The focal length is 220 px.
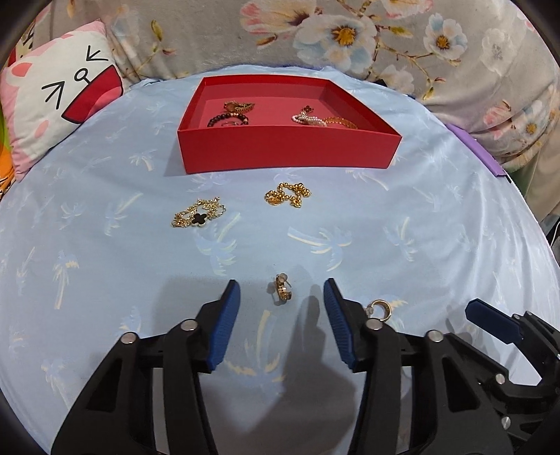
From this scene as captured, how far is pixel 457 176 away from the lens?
0.284 meters

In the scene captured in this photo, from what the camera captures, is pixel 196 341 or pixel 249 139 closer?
pixel 196 341

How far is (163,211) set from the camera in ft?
0.546

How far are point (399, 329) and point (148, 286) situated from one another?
0.177 metres

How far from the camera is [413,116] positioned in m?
0.397

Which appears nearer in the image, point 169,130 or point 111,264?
point 111,264

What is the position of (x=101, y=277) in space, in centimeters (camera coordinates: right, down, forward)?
(-13.8, 3.8, 12.0)

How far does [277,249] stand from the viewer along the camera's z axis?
0.156 metres

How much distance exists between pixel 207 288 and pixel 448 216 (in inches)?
10.67

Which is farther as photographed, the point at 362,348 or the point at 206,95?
the point at 206,95

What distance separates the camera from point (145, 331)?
0.105 m

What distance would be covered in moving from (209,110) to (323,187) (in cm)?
24.1

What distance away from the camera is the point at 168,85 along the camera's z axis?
1.165 feet

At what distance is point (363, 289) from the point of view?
0.465 feet

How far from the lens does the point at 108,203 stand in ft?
0.540

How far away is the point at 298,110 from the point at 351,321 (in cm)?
34.6

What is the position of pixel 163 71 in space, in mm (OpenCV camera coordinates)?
(-322, -431, 412)
